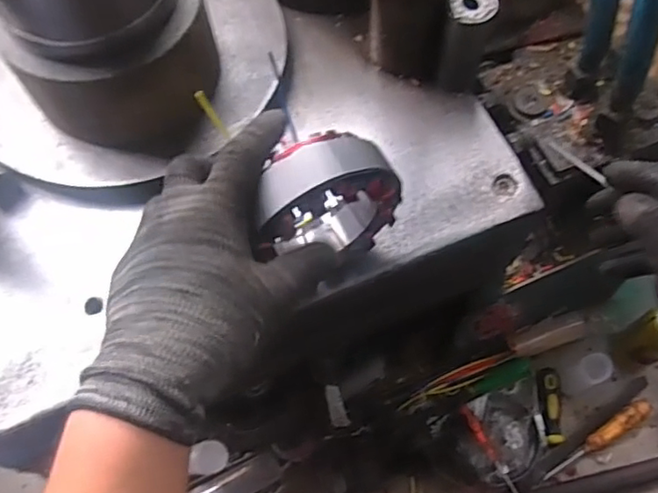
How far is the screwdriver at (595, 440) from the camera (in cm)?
81.7
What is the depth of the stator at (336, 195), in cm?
37.3
